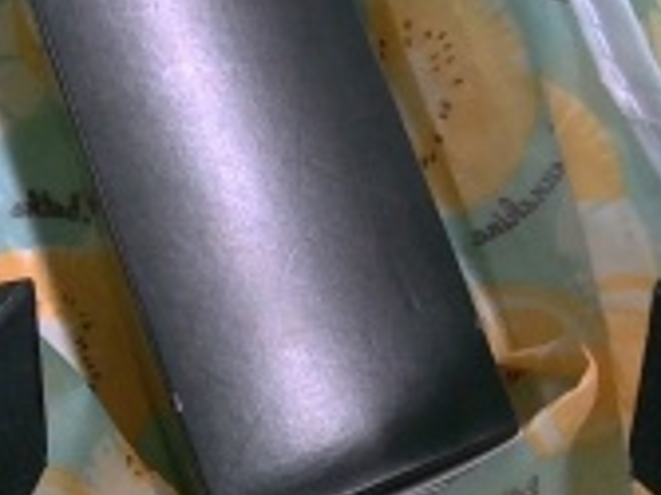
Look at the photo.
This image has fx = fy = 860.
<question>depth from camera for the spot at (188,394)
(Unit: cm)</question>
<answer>It's about 12 centimetres away.</answer>
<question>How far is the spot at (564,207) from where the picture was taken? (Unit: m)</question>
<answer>Around 0.15 metres.</answer>
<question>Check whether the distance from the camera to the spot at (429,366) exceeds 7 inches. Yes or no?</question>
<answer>No.</answer>
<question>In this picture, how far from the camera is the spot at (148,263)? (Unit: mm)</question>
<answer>Estimated at 122 millimetres.</answer>
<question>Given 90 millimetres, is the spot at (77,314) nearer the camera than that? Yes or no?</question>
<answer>No.</answer>
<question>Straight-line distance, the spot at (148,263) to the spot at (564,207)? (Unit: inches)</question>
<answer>approx 3 inches</answer>
